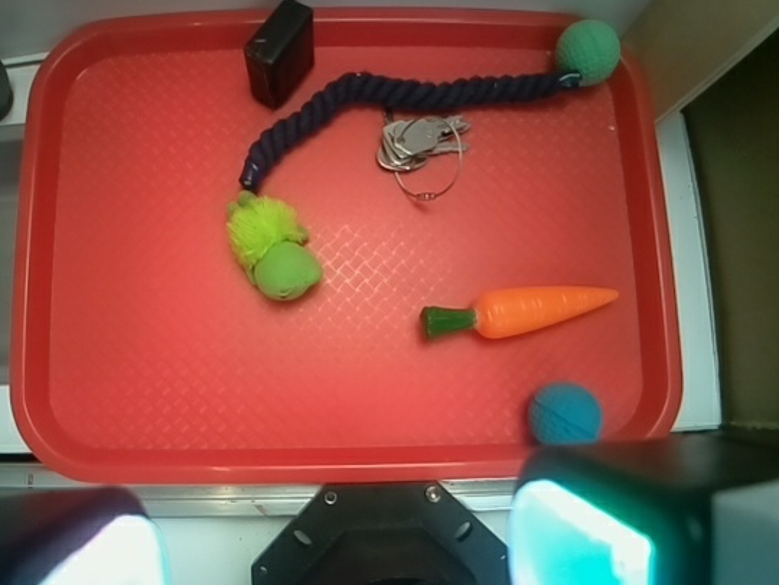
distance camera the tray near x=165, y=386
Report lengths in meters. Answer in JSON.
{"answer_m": 0.291}
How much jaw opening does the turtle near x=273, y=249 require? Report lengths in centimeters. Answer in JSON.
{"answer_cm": 4.1}
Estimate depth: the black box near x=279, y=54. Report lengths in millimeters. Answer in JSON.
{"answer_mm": 270}
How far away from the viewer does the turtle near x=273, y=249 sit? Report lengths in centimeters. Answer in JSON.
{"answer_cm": 26.6}
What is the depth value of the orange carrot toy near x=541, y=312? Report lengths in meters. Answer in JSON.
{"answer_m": 0.284}
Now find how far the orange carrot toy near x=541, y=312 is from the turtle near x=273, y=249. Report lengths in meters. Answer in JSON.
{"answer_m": 0.163}
